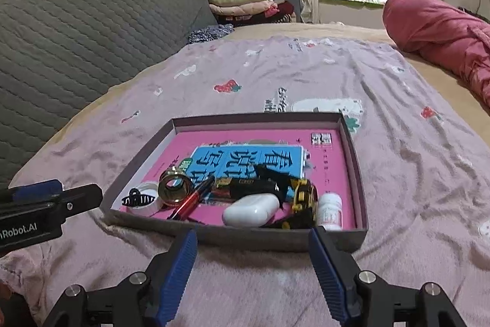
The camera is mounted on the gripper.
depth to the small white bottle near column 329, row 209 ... 21 cm
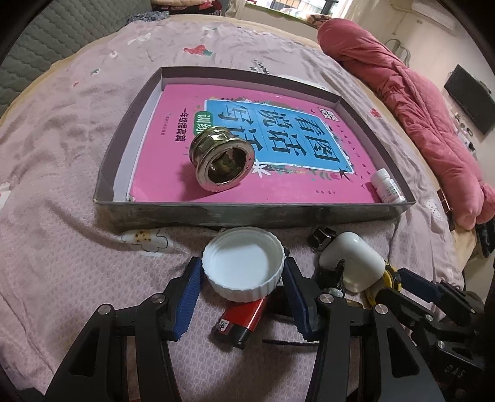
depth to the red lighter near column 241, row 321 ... 10 cm
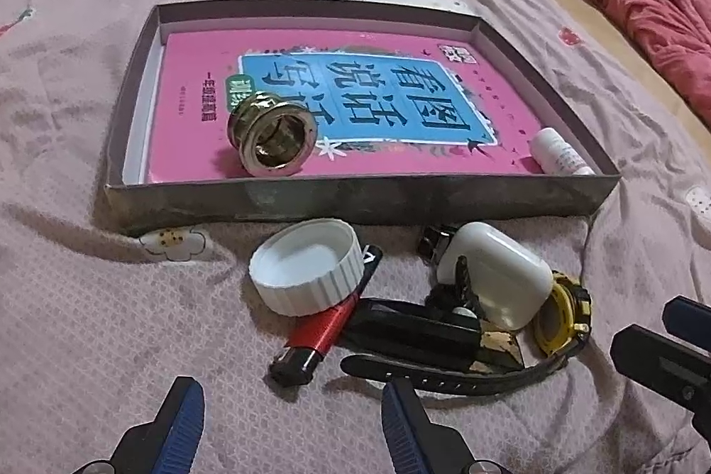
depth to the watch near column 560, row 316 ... 19 cm
